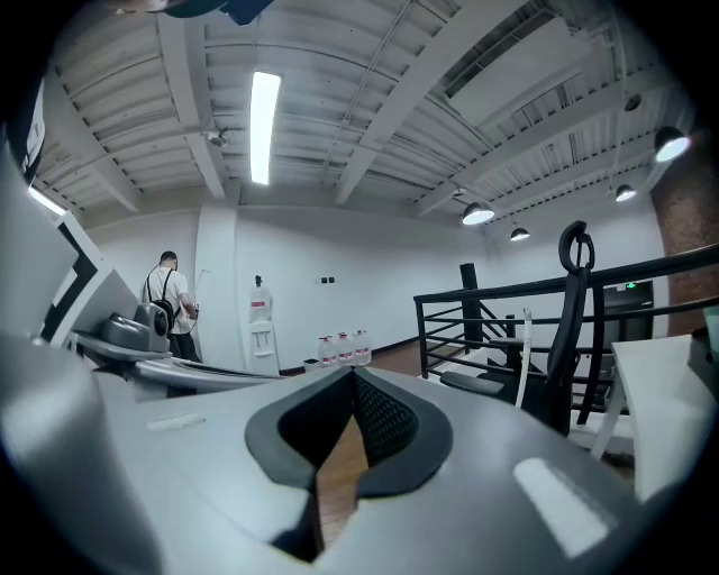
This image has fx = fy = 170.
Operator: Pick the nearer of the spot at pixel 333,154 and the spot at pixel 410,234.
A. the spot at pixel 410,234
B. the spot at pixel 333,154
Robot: B
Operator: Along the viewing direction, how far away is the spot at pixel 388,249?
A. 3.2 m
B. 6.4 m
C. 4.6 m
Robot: A
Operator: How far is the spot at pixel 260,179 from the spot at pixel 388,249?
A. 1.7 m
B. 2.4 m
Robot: B
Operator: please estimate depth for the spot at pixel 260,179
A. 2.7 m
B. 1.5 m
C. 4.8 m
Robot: B
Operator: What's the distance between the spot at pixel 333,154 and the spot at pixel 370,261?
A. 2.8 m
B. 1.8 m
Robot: B
